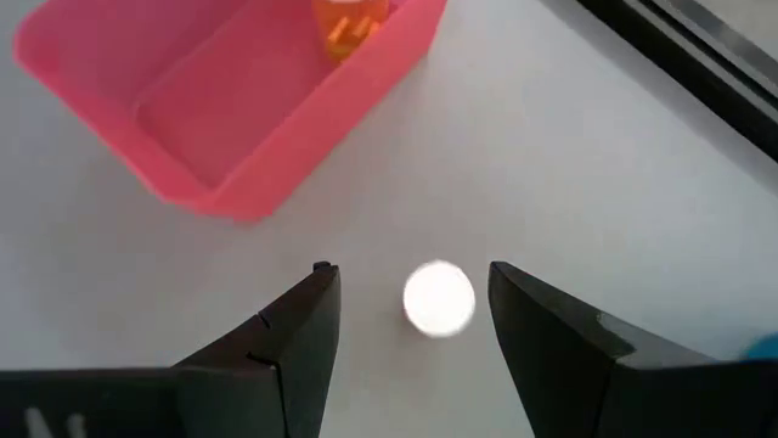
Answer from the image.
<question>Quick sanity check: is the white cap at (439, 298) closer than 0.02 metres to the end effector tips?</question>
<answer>No</answer>
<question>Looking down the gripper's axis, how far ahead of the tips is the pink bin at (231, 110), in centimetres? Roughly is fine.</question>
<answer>14 centimetres</answer>
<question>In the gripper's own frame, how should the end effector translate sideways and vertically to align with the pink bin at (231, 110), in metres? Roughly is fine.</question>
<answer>Left: 0.10 metres, then up: 0.03 metres</answer>
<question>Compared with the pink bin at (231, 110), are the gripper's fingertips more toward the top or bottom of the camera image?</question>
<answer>Bottom</answer>
